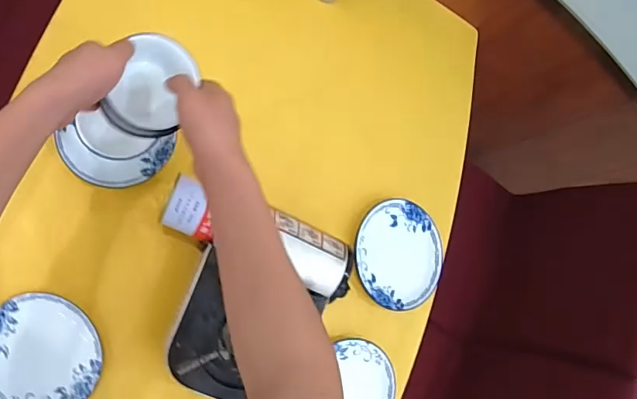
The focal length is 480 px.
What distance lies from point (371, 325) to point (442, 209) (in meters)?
0.225

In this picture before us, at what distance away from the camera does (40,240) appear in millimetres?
526

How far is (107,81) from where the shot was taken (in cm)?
36.5

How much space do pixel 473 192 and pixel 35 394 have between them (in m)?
1.072

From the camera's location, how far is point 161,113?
1.651 ft

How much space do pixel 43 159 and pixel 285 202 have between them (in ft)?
1.086

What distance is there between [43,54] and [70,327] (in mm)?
387

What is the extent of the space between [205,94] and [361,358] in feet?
1.426

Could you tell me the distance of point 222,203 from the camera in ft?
1.332

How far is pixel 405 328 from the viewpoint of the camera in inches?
28.54

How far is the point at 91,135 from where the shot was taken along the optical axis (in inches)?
21.96

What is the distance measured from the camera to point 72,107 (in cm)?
33.9

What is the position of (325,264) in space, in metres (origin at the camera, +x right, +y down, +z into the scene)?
(0.009, 0.078, 0.587)

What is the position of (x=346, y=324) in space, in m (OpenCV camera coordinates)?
(0.044, 0.175, 0.675)

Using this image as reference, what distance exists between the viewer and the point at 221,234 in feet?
1.321

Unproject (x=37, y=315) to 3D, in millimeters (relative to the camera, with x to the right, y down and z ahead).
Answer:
(-335, 138, 492)

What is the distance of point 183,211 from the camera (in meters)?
0.530
